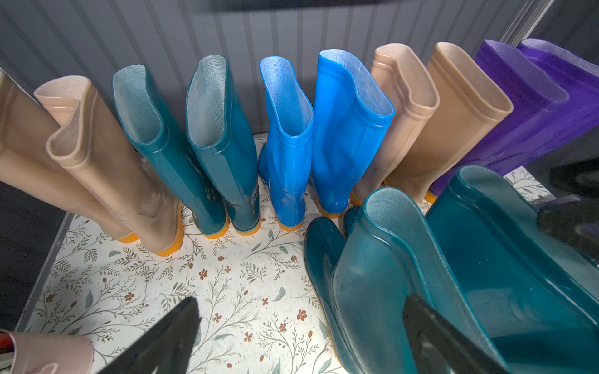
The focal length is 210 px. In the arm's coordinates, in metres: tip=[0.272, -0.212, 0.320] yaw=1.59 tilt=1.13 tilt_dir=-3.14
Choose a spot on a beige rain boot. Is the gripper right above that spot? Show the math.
Beige rain boot: pixel (475, 104)
Going straight down, the gripper lands at: (294, 344)
Gap right in the image ≈ 0.228 m
Gap up in the image ≈ 0.222 m
Image right, in the arm's axes = (cos(yaw), sin(yaw)) = (cos(1.59), sin(1.59)) = (-0.019, 1.000)
Image up, in the arm's axes = (-sin(yaw), cos(yaw)) = (-1.000, -0.019)
Move = gap right × image right + gap up × image up = 0.228 × (-0.019, 1.000) + 0.222 × (-1.000, -0.019) = (-0.226, 0.224) m
Goal = tip + move = (0.272, -0.212) + (-0.226, 0.224) = (0.046, 0.012) m
Distance to move = √((-0.226)² + 0.224²) = 0.318 m
Lined up (within 0.02 m)? 0.318 ≥ 0.02, so no
